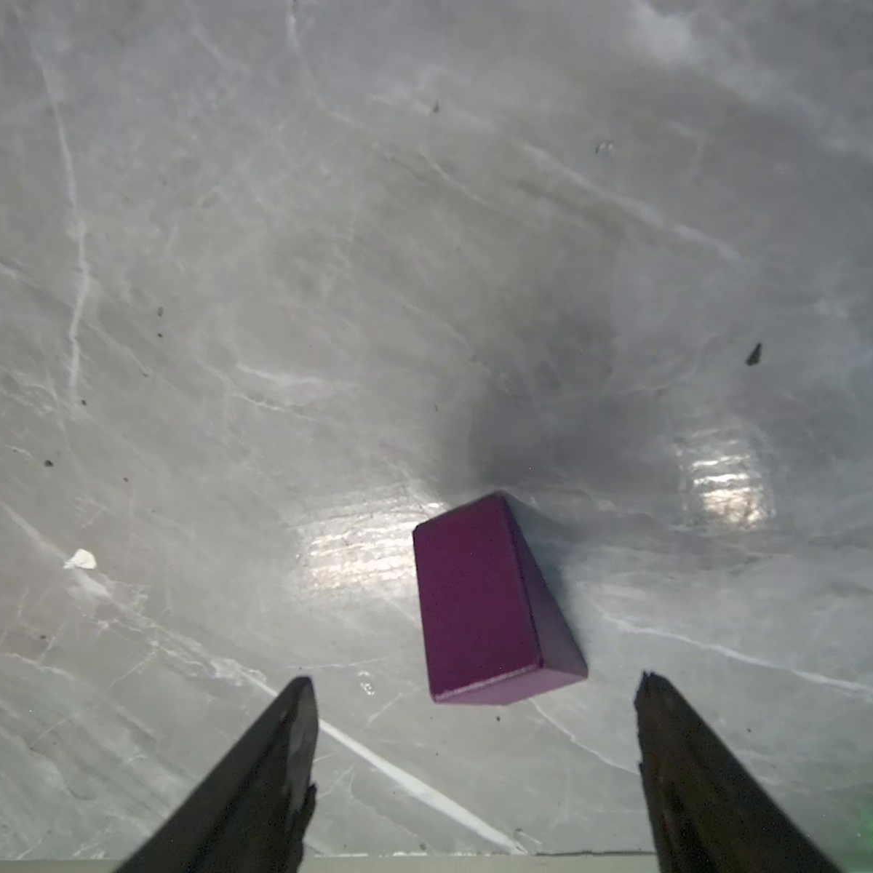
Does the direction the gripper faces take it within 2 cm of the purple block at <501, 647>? Yes.
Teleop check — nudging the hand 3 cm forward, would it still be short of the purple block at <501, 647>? No.
